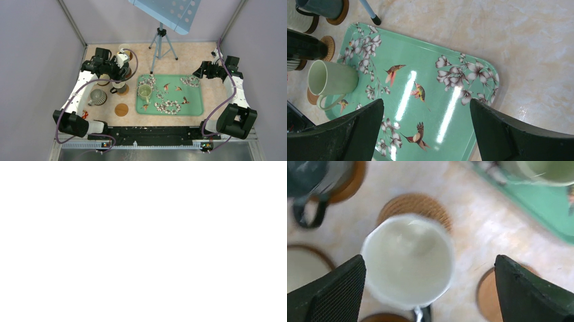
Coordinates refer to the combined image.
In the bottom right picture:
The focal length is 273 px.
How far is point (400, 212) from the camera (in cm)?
34.6
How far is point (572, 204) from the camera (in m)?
0.34
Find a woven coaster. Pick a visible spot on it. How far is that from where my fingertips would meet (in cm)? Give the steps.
Where the fingertips would meet: at (430, 262), depth ≈ 14.9 cm
Woven coaster: at (413, 207), depth ≈ 34.4 cm
Ahead = object depth − fingertip depth = 34.4 − 14.9 = 19.5 cm
Right of the fingertips ≈ -2.1 cm
Down from the fingertips ≈ -4.4 cm
Straight-line distance = √(ahead² + right² + down²) = √(19.5² + (-2.1)² + (-4.4)²) = 20.1 cm
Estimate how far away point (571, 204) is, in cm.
33.6
